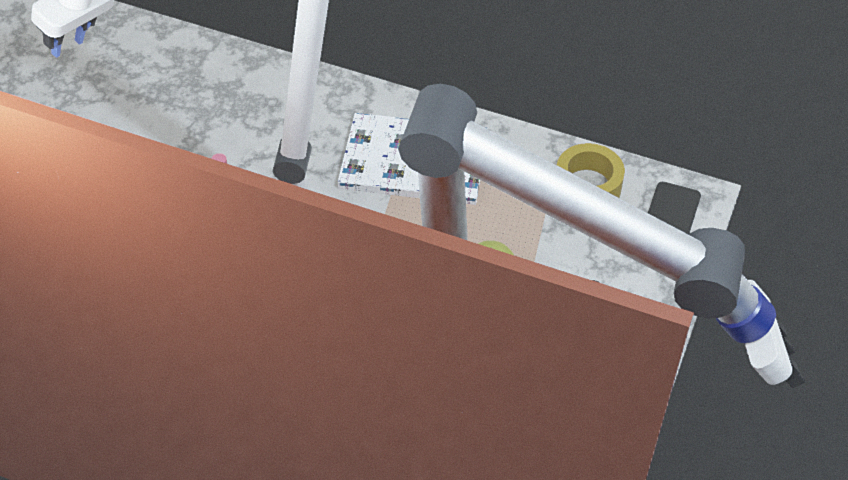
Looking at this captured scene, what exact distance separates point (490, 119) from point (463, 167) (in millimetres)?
812

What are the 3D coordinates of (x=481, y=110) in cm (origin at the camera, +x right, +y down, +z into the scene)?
(10.2, -22.9, 237.3)

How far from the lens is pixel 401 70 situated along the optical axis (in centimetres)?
339.0

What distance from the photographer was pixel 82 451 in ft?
7.93

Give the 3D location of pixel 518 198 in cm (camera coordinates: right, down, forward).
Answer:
(11.1, -4.9, 157.5)

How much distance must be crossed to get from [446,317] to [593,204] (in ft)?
0.74

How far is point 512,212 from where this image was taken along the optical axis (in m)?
2.23

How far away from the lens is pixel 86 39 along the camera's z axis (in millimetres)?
2479

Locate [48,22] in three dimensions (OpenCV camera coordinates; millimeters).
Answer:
(-513, -297, 1834)

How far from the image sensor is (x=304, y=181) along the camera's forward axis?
2106 millimetres

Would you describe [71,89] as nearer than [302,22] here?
No

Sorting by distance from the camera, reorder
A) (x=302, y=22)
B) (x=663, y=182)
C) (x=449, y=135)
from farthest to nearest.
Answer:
1. (x=663, y=182)
2. (x=302, y=22)
3. (x=449, y=135)

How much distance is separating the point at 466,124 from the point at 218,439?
0.84m

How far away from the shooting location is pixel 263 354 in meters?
1.88

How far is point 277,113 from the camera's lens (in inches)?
93.16

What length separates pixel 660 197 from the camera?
2241 mm

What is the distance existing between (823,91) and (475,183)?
4.786 feet

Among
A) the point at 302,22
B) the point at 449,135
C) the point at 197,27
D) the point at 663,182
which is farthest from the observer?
the point at 197,27

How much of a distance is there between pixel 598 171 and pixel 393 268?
0.78 meters

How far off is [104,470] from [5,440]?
8.85 inches

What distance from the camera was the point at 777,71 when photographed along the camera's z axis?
11.132 ft

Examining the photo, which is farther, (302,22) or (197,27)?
(197,27)
